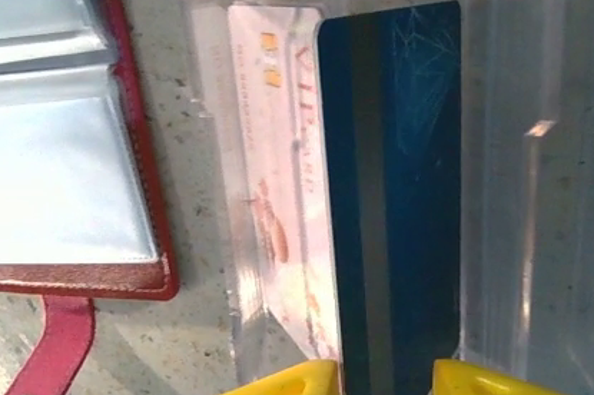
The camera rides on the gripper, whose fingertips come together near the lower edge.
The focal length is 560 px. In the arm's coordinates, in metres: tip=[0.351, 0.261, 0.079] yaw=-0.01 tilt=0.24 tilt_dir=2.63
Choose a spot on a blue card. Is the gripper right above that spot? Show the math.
Blue card: pixel (398, 188)
Spot straight below the gripper: (403, 330)
Gap right in the picture ≈ -0.002 m
Gap up in the picture ≈ 0.026 m
Picture right, in the arm's axes = (cos(yaw), sin(yaw)) = (cos(-0.01), sin(-0.01)) = (1.000, -0.010)
Picture up, in the arm's axes = (-sin(yaw), cos(yaw)) = (0.010, 1.000)
Move = gap right · picture right + gap up · picture up = -0.002 · (1.000, -0.010) + 0.026 · (0.010, 1.000) = (-0.002, 0.026) m
Goal = tip + move = (0.351, 0.261) + (-0.002, 0.026) = (0.349, 0.287) m
Distance to move = √((-0.002)² + 0.026²) = 0.026 m
Lined up (within 0.02 m)? 0.026 ≥ 0.02, so no
